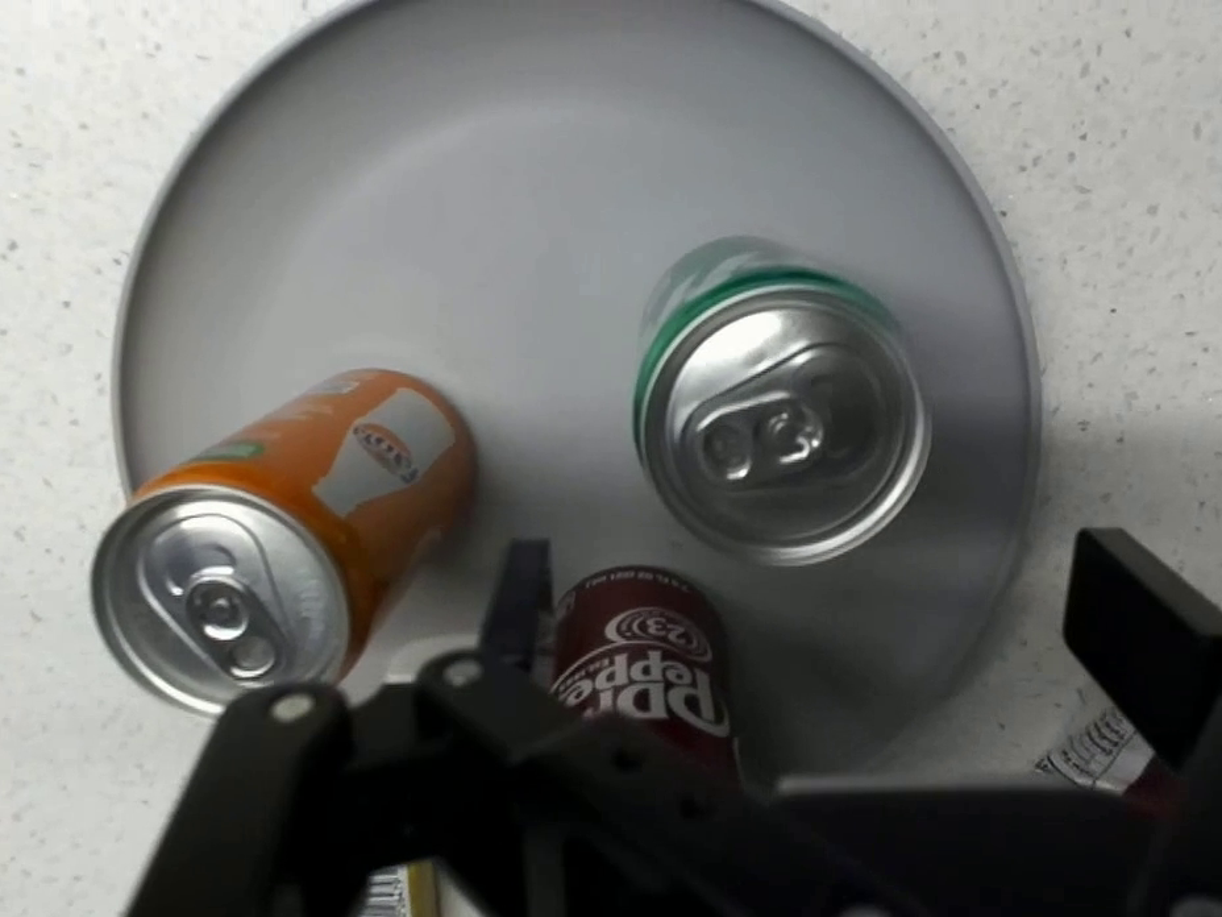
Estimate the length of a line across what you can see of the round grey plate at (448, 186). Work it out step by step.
Real size: about 25.3 cm
Edge pixels: (206, 129), (1027, 508)
Size in the image = sqrt((1027 - 206)^2 + (508 - 129)^2) = 904 px
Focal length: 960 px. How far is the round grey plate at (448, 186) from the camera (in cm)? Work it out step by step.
Depth = focal length * real size / size in the image = 960 * 25.3 / 904 = 26.9 cm
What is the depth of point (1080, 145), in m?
0.262
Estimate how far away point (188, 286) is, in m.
0.273
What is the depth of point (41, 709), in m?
0.328
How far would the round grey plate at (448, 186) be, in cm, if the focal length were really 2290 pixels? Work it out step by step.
Depth = focal length * real size / size in the image = 2290 * 25.3 / 904 = 64.1 cm
